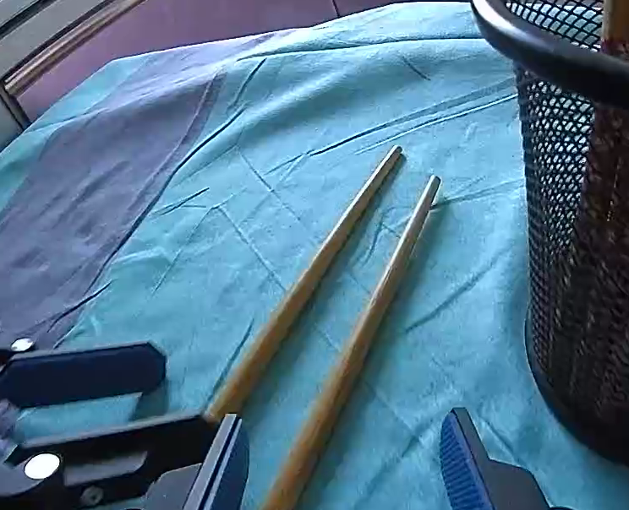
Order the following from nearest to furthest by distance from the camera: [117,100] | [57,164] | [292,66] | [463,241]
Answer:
[463,241] < [292,66] < [57,164] < [117,100]

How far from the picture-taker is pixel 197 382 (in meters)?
0.163

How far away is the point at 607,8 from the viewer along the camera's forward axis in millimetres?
88

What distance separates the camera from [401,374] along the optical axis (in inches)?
5.56

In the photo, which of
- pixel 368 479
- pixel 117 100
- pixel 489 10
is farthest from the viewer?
pixel 117 100

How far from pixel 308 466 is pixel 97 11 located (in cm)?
71.8

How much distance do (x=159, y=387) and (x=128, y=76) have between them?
1.195ft

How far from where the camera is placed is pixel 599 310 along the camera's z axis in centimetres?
8.4

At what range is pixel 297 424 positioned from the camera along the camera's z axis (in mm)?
141

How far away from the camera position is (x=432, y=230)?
17.5 centimetres

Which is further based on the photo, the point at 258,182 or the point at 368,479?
the point at 258,182

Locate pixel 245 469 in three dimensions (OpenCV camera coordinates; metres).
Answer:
(-0.017, 0.050, 0.113)

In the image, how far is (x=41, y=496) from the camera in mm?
89

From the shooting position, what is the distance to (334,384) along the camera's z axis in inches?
5.50

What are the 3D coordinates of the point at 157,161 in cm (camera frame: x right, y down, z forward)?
(-8.7, -5.3, 27.8)

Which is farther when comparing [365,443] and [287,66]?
[287,66]

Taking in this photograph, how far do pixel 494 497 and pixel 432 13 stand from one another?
27.9 centimetres

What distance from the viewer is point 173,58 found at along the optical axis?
426mm

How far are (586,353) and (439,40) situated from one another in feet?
0.687

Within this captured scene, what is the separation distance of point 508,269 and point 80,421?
15.5cm

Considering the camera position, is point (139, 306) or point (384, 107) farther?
point (384, 107)

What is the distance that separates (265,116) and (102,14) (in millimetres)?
540

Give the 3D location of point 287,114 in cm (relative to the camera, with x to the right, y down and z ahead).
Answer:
(-1.4, -7.2, 25.9)
